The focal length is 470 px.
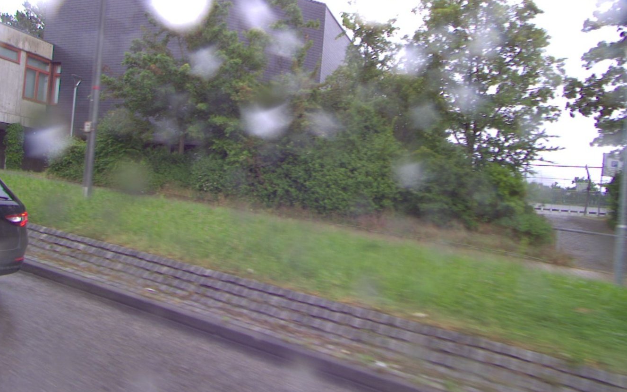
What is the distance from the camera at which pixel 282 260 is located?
5.99 meters

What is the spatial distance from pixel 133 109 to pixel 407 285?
13371 millimetres

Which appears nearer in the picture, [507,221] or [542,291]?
[542,291]

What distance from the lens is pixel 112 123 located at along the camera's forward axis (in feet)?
51.3

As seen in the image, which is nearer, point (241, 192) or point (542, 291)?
point (542, 291)

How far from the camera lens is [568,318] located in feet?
15.6

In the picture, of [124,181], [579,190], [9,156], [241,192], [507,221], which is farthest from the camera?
[579,190]

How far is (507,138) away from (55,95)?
2451cm

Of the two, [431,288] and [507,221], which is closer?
[431,288]

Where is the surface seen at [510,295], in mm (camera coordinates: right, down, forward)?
(2152, 1059, 5279)

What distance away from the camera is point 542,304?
510 cm

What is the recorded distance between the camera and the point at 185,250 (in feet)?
20.7

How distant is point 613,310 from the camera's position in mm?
5167

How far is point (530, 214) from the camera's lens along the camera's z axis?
1474 cm

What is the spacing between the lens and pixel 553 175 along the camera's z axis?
47.5 meters

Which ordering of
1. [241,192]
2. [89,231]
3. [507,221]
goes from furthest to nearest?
1. [241,192]
2. [507,221]
3. [89,231]

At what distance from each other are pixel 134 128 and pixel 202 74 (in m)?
3.26

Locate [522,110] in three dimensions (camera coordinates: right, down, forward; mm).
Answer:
(7876, -3120, 18110)

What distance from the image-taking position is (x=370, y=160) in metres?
14.8

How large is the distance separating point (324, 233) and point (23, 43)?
80.0 feet

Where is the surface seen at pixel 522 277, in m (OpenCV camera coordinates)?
(2.66, 1.01, 6.15)

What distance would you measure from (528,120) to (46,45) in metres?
25.2

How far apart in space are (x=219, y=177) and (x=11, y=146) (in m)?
16.0
